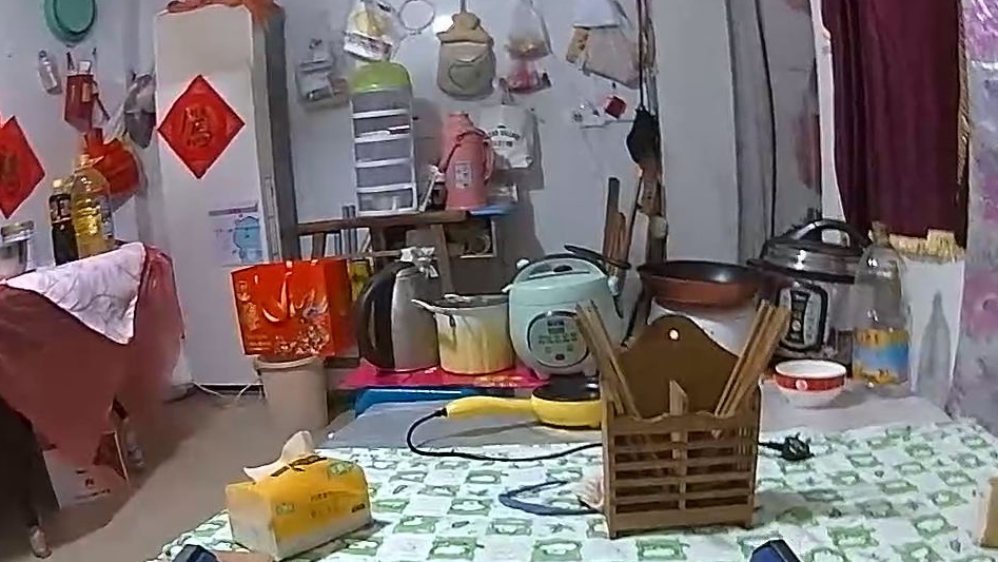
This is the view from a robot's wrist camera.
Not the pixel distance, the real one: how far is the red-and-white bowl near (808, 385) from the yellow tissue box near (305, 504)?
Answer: 30.3 in
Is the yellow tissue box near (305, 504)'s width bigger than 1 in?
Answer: yes
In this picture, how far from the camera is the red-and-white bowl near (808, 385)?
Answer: 36.7 in
